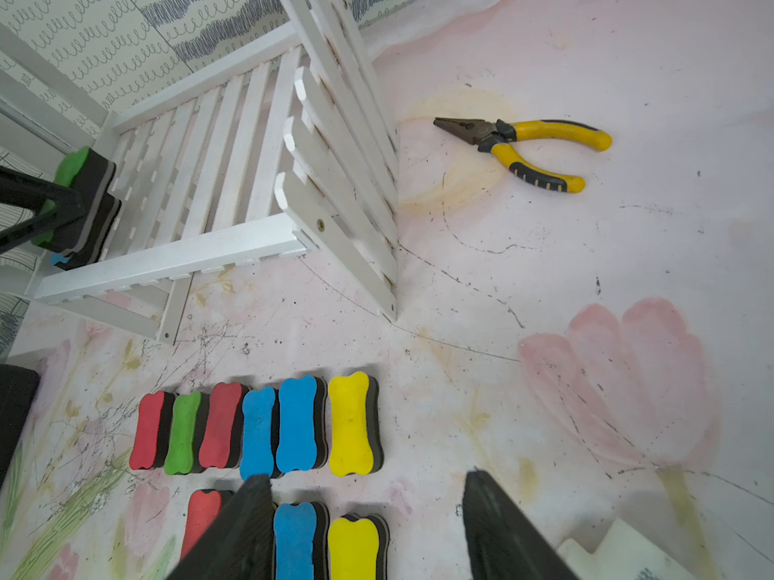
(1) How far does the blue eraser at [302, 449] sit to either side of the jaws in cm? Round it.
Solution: Left: 5cm.
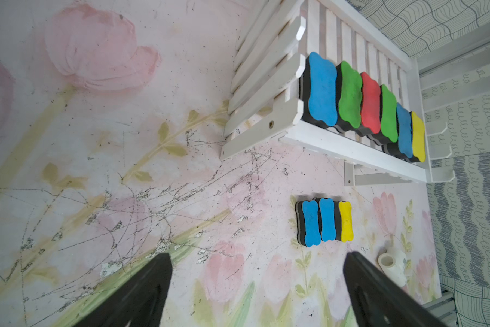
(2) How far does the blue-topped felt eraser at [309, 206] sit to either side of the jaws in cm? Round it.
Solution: Right: 9cm.
